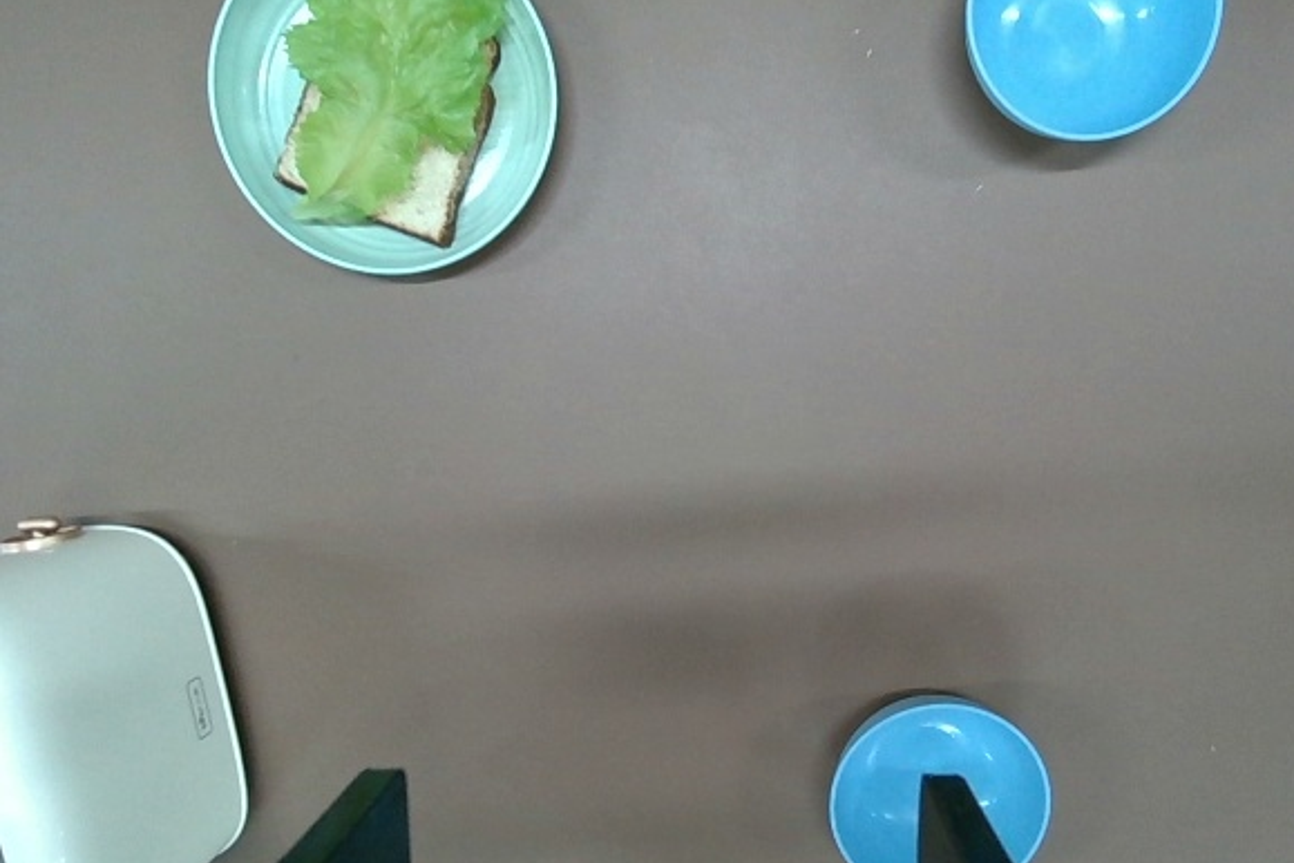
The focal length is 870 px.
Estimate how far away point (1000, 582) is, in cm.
55.0
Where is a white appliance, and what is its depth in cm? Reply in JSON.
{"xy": [121, 759], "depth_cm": 45.9}
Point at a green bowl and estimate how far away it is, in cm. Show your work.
Pixel: (255, 88)
Opposite edges: (211, 98), (557, 98)
Size in the image = 557 - 211 = 346 px
True size: about 19.7 cm
Distance from the camera = focal length * true size / size in the image = 870 * 19.7 / 346 = 49.5 cm
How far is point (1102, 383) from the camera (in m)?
0.53
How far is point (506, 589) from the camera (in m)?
0.56
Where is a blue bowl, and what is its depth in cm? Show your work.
Pixel: (1096, 14)
Opposite edges: (966, 30), (1219, 30)
Size in the image = 1219 - 966 = 253 px
True size: about 12.9 cm
Distance from the camera = focal length * true size / size in the image = 870 * 12.9 / 253 = 44.4 cm
